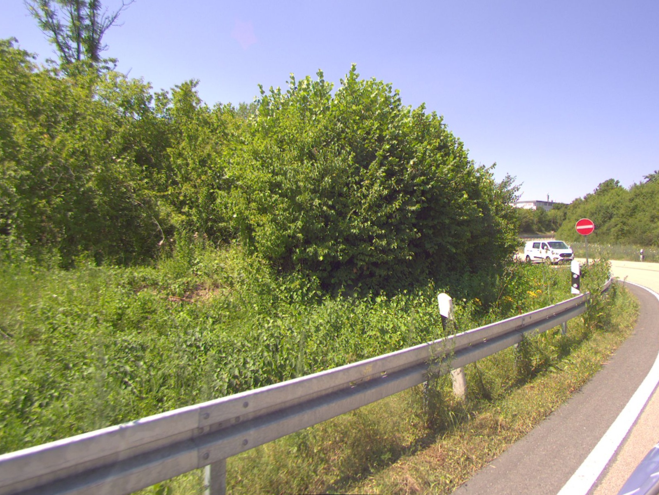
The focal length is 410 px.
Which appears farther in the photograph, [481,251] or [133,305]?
[481,251]

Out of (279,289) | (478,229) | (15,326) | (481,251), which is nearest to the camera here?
(15,326)

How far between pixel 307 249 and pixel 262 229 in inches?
39.6

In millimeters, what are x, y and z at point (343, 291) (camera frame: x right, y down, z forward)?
(278, 817, 7933)

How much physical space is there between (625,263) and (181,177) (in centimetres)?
3212

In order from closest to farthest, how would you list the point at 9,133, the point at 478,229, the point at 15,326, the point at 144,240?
1. the point at 15,326
2. the point at 9,133
3. the point at 144,240
4. the point at 478,229

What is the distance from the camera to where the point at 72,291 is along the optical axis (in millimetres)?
5539

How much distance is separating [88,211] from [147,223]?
1.46 m

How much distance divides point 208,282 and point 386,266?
352cm

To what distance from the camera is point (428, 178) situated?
31.0 feet

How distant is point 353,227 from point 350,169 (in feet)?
4.83

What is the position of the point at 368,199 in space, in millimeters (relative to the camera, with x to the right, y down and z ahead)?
(750, -881, 7716)

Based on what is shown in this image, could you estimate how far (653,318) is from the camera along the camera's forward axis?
27.8ft

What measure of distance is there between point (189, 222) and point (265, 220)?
4.86m

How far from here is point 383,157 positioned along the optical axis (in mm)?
9550

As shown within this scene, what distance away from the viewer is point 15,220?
27.1 ft

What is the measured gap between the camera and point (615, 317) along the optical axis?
7813 mm

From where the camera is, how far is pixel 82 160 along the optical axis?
9267mm

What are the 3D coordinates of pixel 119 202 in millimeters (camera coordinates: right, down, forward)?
(-5376, -1118, 10605)

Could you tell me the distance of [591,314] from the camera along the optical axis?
721 centimetres

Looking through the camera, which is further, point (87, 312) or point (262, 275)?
point (262, 275)

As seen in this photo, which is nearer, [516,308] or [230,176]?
[230,176]

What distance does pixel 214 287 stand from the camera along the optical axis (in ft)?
24.1
